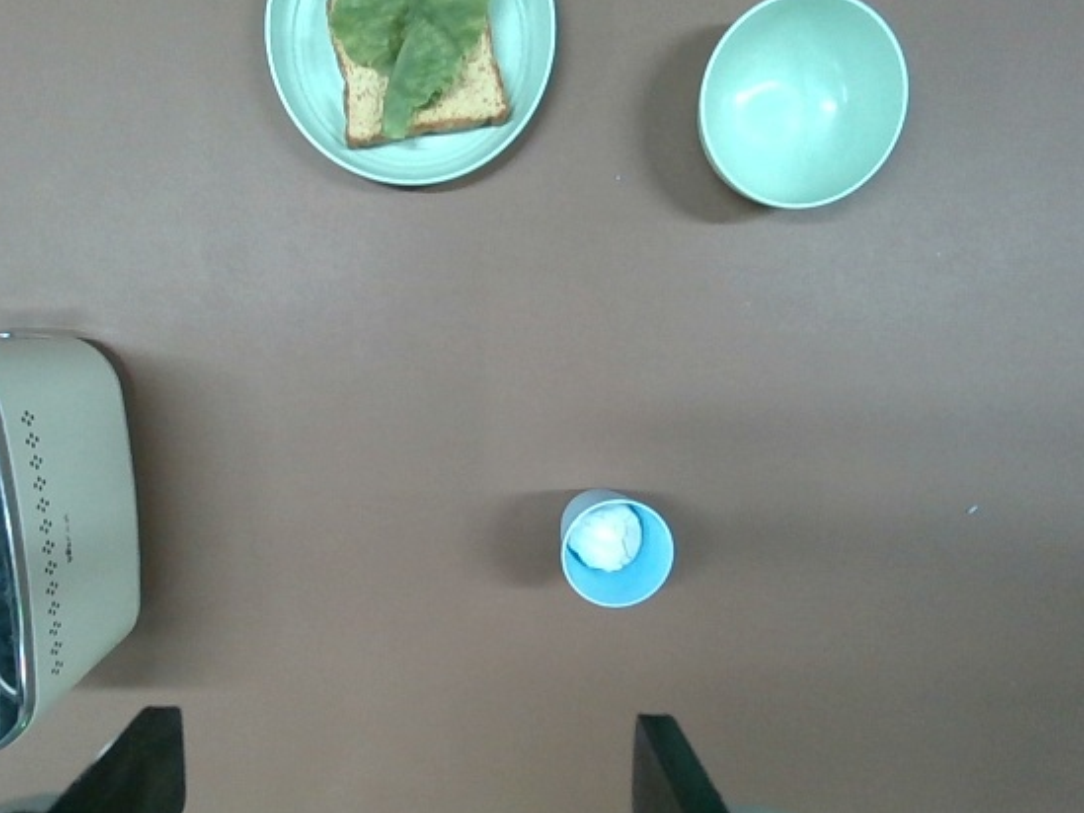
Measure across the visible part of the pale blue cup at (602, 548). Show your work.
Actual size ~ 8.6 cm
Edge pixels: (561, 548), (674, 548)
Apparent size = 674 - 561 = 113 px
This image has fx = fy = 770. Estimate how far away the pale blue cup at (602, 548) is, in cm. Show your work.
Distance = focal length * actual size / apparent size = 770 * 8.6 / 113 = 58.6 cm
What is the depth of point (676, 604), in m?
0.62
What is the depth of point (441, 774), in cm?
65.1
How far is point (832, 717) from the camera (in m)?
0.64
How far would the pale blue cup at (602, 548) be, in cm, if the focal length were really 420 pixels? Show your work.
Distance = focal length * actual size / apparent size = 420 * 8.6 / 113 = 32.0 cm
